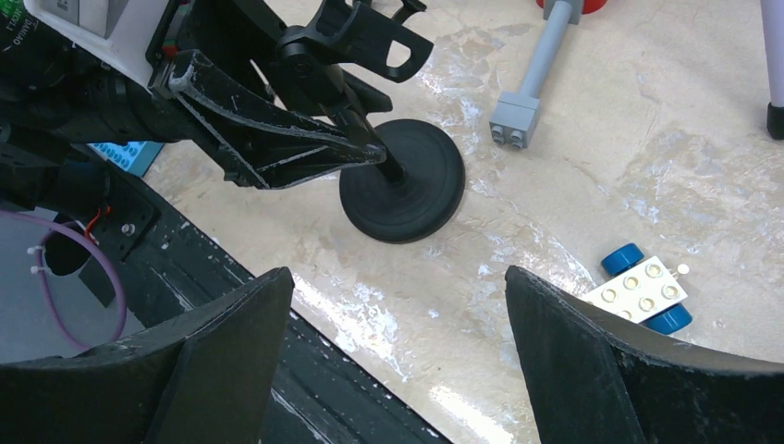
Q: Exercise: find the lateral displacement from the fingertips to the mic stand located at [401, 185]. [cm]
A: 0.4 centimetres right
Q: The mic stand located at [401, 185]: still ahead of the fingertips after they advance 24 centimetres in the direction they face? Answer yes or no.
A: No
